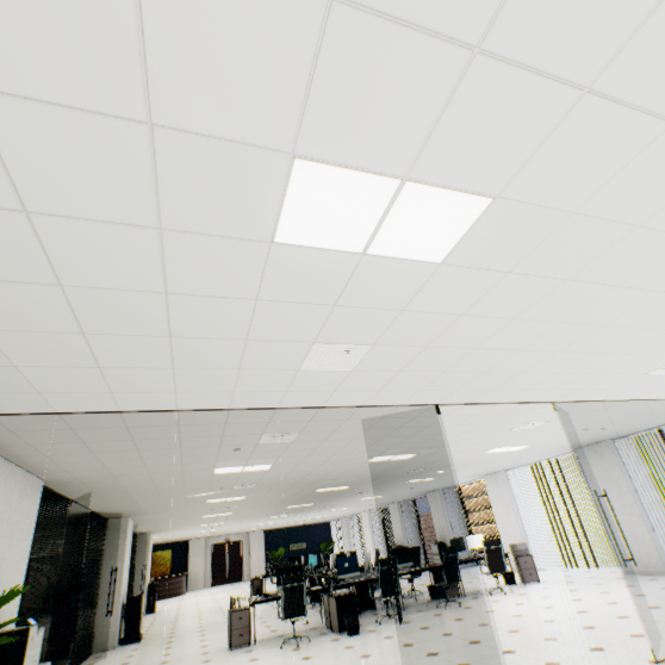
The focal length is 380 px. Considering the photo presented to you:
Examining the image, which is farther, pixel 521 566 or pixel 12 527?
pixel 521 566

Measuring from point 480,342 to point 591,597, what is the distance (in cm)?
738

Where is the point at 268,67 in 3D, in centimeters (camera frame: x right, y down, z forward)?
(-20, -84, 125)

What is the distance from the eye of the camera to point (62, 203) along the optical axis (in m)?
1.58

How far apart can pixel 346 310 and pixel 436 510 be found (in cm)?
1616

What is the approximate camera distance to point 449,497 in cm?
1596

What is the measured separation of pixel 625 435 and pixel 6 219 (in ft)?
39.1

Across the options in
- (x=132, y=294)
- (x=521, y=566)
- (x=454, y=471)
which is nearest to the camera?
(x=132, y=294)

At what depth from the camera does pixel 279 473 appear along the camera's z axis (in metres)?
7.67

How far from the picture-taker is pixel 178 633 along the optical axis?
32.4 ft

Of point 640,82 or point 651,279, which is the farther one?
point 651,279

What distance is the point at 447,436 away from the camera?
260 inches

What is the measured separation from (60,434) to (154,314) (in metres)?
2.67

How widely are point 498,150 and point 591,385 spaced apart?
4518 millimetres

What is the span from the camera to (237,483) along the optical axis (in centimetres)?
802

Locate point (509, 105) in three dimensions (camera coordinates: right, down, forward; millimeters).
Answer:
(663, -846, 1459)

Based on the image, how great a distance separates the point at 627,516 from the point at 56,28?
12.3 metres

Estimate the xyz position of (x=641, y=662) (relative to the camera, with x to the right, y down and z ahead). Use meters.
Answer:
(3.43, 3.66, 4.03)

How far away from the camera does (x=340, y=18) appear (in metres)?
1.16

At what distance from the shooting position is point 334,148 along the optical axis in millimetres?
1522

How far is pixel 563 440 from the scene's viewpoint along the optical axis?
8662 millimetres

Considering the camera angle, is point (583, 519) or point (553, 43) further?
point (583, 519)

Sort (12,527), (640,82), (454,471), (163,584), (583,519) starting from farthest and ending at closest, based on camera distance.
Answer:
(583,519)
(163,584)
(454,471)
(12,527)
(640,82)
